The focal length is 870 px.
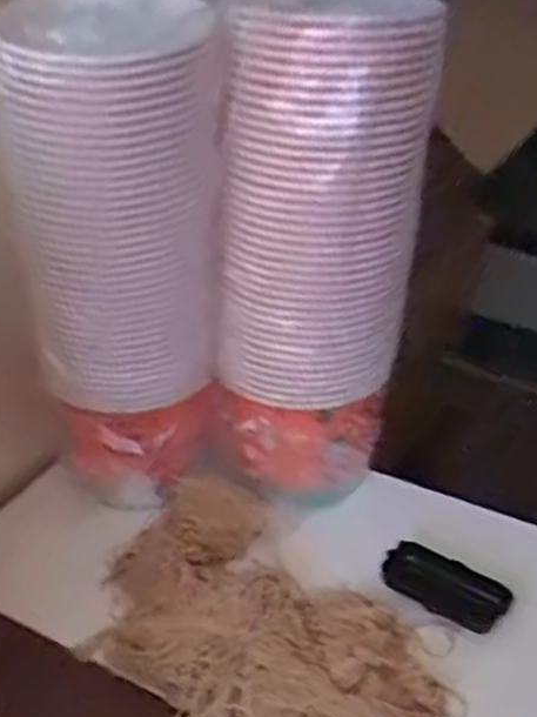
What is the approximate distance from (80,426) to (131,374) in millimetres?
67

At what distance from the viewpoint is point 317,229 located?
2.394 feet

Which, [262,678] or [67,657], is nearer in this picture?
[262,678]

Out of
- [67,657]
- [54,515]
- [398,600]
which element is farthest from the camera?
[54,515]

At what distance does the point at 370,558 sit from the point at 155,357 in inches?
10.30

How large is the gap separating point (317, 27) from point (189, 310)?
23.8cm

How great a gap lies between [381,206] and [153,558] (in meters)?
0.35

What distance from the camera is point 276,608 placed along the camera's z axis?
0.69 meters

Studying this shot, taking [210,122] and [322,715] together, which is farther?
[210,122]

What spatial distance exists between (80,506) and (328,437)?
252 mm

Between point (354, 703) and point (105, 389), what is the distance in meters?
0.36

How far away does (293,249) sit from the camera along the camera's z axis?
2.449 ft

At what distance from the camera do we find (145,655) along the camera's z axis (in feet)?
2.15

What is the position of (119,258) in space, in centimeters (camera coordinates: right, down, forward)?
(-12.0, -7.9, 70.6)

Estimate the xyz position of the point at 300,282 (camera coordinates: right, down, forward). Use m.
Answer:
(0.026, -0.063, 0.759)

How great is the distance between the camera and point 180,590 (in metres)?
0.71

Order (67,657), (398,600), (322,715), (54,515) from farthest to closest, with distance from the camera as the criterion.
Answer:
1. (54,515)
2. (398,600)
3. (67,657)
4. (322,715)

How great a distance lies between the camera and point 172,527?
2.483 ft

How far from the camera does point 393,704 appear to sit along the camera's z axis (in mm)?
606

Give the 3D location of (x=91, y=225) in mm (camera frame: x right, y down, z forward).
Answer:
(-138, -102, 685)

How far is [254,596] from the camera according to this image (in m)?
0.69

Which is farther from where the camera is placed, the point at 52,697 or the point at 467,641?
the point at 467,641

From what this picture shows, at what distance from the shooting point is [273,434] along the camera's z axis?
80.3cm
